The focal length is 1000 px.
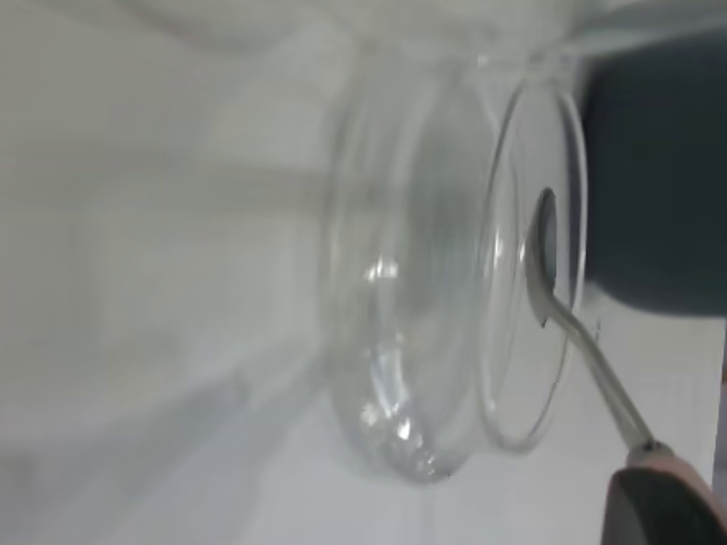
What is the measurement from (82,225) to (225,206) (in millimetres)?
30

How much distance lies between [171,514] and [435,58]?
0.12 metres

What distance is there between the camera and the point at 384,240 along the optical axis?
0.20 metres

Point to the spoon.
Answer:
(580, 342)

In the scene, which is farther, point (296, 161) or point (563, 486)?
point (563, 486)

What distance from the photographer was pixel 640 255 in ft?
1.00

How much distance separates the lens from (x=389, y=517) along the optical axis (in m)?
0.21

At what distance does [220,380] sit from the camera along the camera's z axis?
0.15 m

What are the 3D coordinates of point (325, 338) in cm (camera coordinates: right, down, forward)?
(-0.7, 1.2, 17.6)

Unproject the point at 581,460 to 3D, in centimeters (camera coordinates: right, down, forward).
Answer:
(8.2, 7.1, 37.8)

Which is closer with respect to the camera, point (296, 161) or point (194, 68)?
point (194, 68)

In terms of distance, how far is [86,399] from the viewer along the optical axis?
0.12 meters

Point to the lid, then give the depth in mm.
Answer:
(522,386), 295 mm

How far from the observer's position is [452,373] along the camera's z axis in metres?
0.24

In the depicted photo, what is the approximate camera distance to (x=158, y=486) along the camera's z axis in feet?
0.44

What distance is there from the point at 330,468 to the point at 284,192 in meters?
0.05

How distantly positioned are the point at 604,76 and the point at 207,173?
21.4 cm

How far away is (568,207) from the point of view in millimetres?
316

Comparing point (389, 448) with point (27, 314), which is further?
point (389, 448)

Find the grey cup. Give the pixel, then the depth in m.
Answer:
[709, 174], 0.290 m
